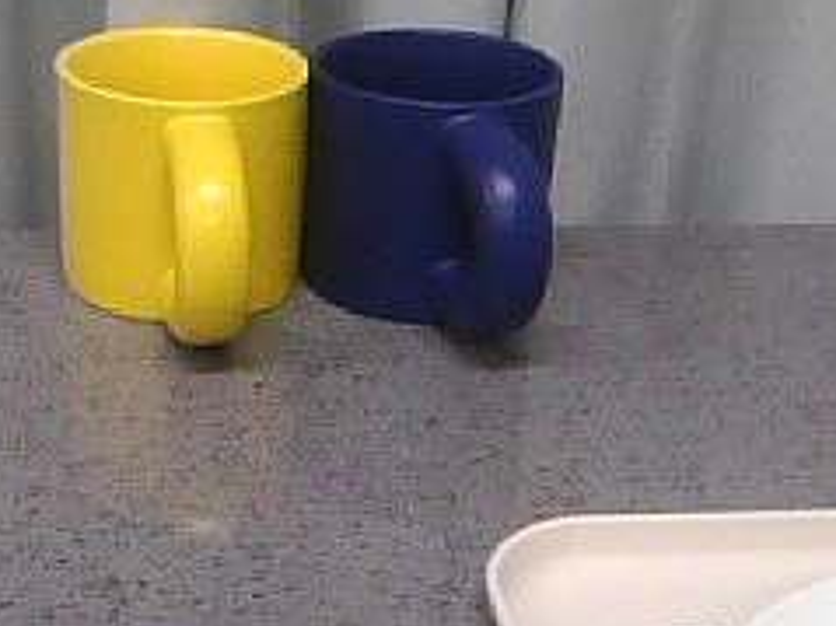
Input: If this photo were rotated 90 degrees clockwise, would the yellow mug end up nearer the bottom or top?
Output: top
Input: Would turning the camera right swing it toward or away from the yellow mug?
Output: away from
